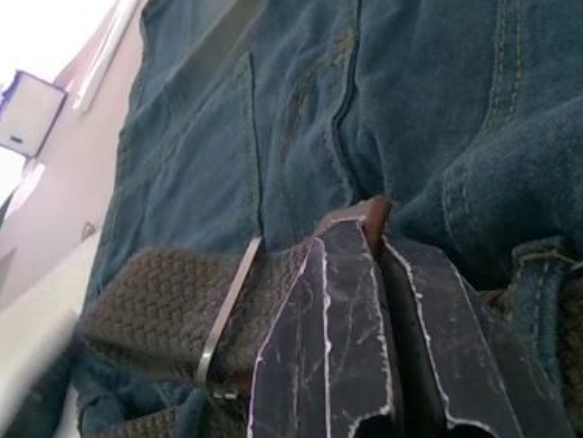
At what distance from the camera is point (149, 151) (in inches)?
16.54

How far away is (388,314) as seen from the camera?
0.074m

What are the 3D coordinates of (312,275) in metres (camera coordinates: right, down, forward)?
(0.003, 0.007, 0.075)

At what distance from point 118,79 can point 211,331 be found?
51.8 centimetres

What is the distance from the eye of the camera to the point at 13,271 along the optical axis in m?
0.661

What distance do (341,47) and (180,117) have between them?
0.179 meters

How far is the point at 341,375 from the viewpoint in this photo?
0.060 m

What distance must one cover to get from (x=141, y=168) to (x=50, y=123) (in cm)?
42.2

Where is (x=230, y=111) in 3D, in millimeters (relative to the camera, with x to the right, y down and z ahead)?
(-33, -59, 331)

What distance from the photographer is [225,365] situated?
0.416 feet

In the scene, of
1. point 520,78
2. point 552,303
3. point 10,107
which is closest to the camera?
point 552,303

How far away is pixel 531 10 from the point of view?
0.555 feet

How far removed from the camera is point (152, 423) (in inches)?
8.95

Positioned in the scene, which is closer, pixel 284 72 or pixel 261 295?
pixel 261 295

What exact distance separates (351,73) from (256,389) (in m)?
0.182

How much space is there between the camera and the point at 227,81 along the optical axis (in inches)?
13.78

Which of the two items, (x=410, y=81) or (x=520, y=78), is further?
(x=410, y=81)
